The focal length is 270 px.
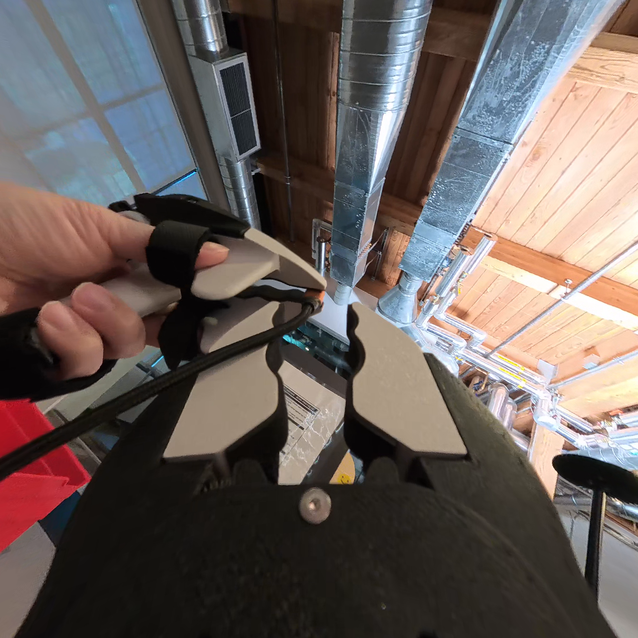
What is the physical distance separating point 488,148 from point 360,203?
88.4 centimetres

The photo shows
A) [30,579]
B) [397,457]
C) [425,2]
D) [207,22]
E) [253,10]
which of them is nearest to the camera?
[397,457]

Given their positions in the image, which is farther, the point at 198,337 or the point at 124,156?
the point at 124,156

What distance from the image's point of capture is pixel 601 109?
1573 mm

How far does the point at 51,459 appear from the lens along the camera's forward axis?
1.133 feet

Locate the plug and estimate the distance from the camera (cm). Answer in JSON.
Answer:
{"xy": [317, 299], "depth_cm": 15.8}

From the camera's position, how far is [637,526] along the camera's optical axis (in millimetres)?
3303

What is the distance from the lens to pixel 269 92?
266.7 centimetres

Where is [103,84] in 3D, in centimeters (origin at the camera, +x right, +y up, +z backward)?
(-173.9, 189.0, -216.1)

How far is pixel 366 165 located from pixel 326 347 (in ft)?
10.26

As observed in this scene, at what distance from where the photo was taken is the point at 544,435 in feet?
8.64

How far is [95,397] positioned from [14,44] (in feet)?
9.81

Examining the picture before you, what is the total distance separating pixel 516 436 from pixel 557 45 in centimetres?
317.6

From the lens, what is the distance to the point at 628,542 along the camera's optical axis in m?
3.48

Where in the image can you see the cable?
(208, 358)

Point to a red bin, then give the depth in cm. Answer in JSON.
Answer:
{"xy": [27, 462], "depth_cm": 6.8}

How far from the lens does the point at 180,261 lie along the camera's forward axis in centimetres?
12.8

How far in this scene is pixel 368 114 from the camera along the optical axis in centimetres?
162.4

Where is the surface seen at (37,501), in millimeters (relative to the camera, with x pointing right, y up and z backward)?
(-301, -196, -287)

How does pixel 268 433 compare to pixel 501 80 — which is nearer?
pixel 268 433
